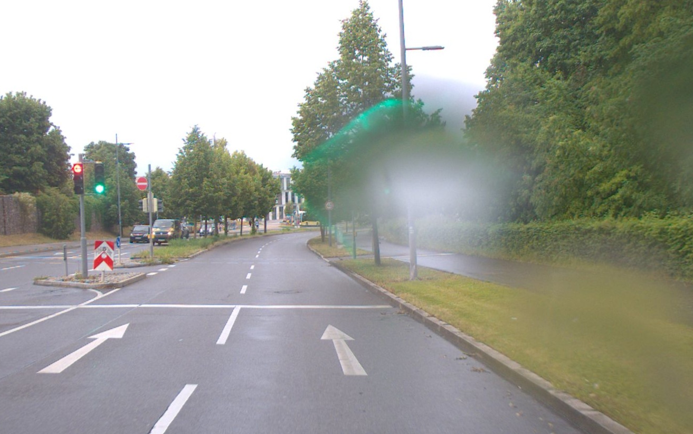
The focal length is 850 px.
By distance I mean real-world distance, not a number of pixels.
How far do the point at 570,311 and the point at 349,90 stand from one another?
20468mm

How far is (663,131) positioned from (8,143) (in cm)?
6311

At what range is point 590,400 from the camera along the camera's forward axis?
6.85m

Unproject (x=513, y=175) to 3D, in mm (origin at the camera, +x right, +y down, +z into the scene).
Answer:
(7354, -1763, 37888)

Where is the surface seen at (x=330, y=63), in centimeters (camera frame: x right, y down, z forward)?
(-58, -526, 3079)

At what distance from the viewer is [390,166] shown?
29.0 meters

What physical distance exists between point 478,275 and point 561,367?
492 inches

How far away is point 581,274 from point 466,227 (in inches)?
769

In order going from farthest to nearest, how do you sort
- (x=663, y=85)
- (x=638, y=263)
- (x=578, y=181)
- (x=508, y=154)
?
1. (x=508, y=154)
2. (x=578, y=181)
3. (x=663, y=85)
4. (x=638, y=263)

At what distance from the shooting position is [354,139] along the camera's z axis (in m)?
33.4

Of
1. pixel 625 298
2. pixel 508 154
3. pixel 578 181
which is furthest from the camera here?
pixel 508 154

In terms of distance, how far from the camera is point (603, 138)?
27205 millimetres

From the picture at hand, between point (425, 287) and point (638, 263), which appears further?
point (638, 263)

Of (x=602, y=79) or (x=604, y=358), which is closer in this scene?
(x=604, y=358)

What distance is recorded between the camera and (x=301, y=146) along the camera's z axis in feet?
100

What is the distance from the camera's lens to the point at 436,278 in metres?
22.0

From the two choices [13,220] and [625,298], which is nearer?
[625,298]

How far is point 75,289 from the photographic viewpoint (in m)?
19.4

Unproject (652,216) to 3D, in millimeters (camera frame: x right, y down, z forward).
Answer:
(7219, -8, 20341)

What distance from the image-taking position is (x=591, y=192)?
26.8 meters

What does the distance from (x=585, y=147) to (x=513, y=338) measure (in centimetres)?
1795

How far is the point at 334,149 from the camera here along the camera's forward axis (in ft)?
101

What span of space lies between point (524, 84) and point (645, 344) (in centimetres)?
2822
